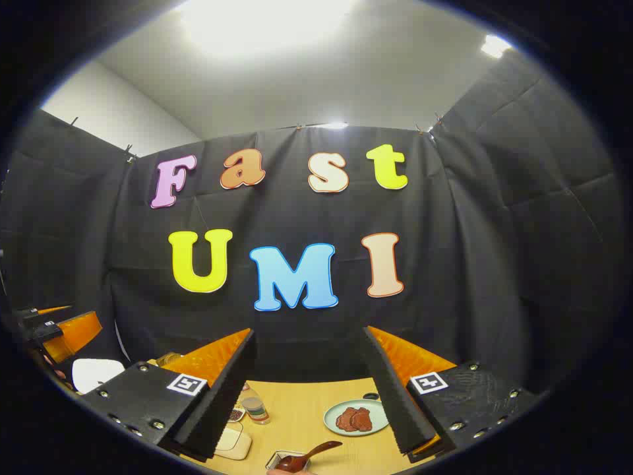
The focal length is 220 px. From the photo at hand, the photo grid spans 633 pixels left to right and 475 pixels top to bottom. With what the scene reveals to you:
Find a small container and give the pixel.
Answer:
(279, 456)

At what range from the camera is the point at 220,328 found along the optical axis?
28.40 inches

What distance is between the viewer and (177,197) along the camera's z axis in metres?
0.842

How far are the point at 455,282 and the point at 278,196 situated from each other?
33.99 inches

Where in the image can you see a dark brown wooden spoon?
(310, 454)

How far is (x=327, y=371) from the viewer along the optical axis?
2.275ft

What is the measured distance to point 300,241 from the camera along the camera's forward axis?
81.8 cm

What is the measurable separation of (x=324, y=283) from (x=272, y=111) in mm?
2065

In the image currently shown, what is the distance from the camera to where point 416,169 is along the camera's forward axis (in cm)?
91.7

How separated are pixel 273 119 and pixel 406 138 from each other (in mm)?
1612

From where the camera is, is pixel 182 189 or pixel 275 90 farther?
pixel 275 90

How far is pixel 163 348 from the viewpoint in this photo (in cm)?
67.3

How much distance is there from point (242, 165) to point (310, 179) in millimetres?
325

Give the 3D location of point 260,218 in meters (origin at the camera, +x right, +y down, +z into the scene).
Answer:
(-0.225, -0.087, 0.837)

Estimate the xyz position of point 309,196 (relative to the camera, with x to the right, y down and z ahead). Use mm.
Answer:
(-28, -192, 872)

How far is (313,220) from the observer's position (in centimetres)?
84.3

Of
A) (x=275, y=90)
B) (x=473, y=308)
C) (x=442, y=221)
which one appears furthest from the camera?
(x=275, y=90)

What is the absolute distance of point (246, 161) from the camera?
0.893 m

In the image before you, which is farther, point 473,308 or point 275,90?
point 275,90
